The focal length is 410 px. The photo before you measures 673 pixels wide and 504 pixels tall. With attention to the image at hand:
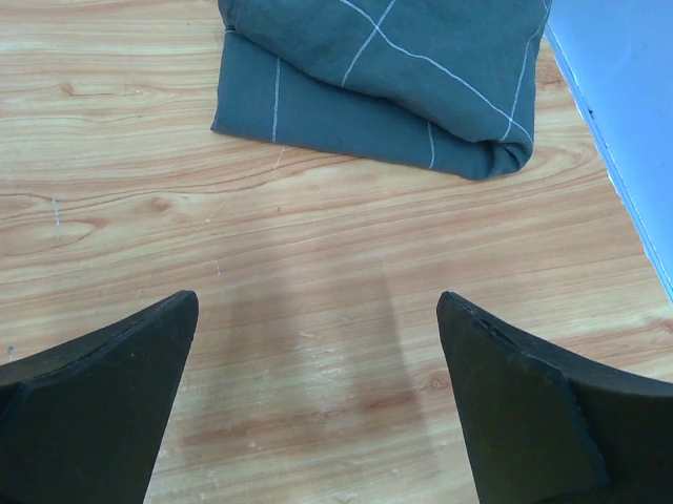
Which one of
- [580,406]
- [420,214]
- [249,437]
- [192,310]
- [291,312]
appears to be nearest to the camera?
[580,406]

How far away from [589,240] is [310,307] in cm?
16.5

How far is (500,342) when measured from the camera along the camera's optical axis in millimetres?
97

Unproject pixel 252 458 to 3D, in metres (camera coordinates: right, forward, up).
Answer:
(-0.034, 0.171, -0.088)

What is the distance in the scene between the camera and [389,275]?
0.207 meters

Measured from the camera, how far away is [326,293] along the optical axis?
199 millimetres

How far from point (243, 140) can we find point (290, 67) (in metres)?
0.048

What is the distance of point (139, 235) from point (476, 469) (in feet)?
0.559

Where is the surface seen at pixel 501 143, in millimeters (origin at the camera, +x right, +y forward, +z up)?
(91, 221, 57)

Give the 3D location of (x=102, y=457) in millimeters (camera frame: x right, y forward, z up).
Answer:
(-51, 90, -46)

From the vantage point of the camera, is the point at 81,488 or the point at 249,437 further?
the point at 249,437

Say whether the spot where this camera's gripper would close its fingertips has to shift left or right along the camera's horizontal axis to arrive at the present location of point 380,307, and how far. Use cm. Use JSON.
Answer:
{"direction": "right", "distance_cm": 2.9}

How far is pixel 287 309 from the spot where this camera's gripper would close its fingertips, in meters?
0.049

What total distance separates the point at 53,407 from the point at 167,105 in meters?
0.185

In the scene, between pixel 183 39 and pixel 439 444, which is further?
pixel 183 39

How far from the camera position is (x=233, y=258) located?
0.650 feet

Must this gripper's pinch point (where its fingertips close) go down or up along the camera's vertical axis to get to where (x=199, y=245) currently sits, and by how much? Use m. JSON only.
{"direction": "up", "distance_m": 0.022}

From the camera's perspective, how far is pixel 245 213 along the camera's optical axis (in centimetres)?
20.7

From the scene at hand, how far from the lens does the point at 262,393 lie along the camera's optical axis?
180 mm

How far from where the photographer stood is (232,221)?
204 millimetres

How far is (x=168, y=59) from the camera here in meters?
0.230

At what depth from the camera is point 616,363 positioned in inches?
8.26

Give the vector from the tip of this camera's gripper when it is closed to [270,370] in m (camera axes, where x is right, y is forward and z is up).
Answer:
(-0.022, 0.035, -0.035)

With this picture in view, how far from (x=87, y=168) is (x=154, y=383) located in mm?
137

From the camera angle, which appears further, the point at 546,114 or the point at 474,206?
the point at 546,114

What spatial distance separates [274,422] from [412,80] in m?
0.176

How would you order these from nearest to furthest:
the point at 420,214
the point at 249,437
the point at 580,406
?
the point at 580,406, the point at 249,437, the point at 420,214
